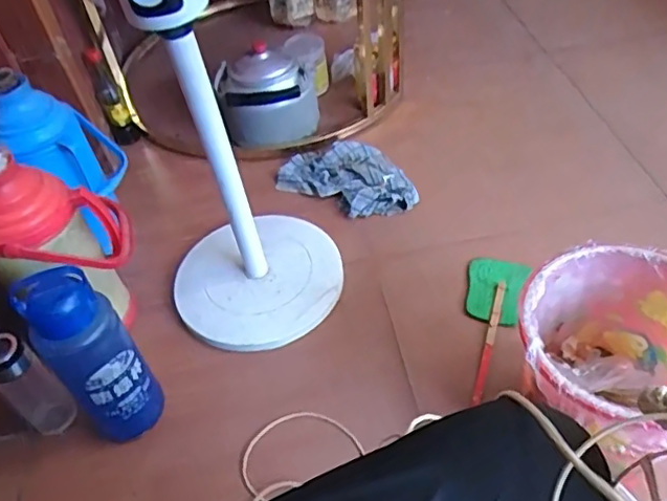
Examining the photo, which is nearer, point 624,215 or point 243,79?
point 624,215

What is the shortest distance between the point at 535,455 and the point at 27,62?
45.24 inches

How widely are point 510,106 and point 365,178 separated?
1.478ft

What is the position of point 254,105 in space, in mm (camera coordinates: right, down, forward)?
(-163, -303, 1274)

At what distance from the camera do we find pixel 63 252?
87.9 cm

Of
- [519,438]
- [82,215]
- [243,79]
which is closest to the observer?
[519,438]

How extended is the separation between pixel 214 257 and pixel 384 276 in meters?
0.312

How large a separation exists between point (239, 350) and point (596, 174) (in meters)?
0.784

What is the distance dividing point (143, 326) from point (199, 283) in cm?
12.9

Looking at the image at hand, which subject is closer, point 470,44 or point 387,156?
point 387,156

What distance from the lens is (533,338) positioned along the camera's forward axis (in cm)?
67.4

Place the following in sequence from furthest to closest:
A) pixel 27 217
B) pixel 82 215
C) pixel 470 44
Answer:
pixel 470 44 → pixel 82 215 → pixel 27 217

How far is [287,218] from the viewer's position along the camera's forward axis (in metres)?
1.176

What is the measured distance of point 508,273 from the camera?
1.063m

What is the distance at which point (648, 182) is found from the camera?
46.80 inches

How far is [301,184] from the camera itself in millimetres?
1278

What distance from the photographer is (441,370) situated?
0.947m

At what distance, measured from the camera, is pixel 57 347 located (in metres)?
0.747

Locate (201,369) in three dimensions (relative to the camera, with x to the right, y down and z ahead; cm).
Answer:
(-21.5, 19.4, 100.1)

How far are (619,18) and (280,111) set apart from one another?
104.3 centimetres

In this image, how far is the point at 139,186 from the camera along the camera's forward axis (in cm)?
133.6

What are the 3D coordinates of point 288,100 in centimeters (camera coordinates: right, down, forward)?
(-9.4, -31.5, 127.6)

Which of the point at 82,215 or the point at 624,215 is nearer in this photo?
the point at 82,215
